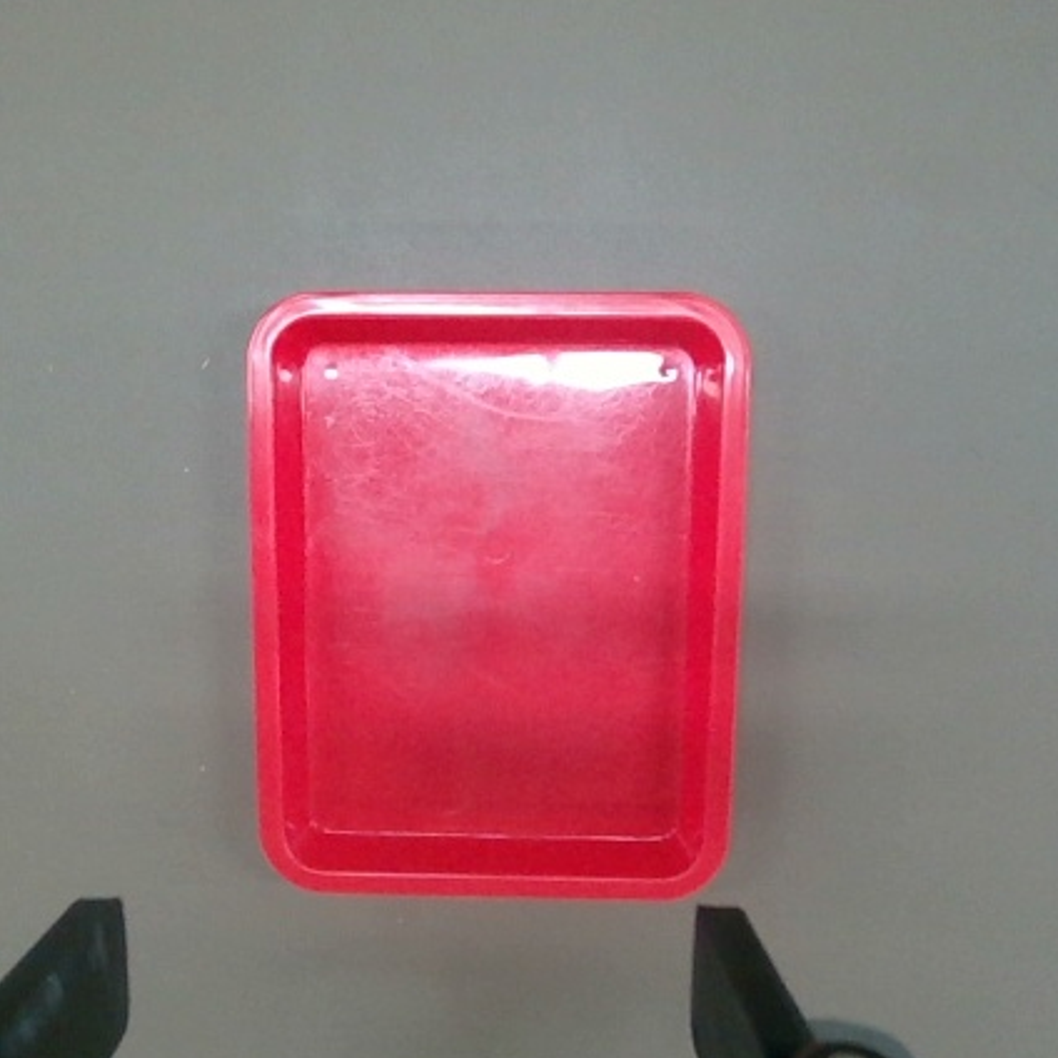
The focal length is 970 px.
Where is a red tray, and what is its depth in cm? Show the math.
Pixel: (502, 625)
Edges: (494, 893), (499, 294)
Size in pixels = sqrt((499 - 494)^2 + (893 - 294)^2) = 599 px
Real size: about 32.9 cm
Depth = focal length * real size / size in pixels = 970 * 32.9 / 599 = 53.3 cm
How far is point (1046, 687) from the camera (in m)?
0.548
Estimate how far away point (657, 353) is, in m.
0.530
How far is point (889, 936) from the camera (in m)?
0.573
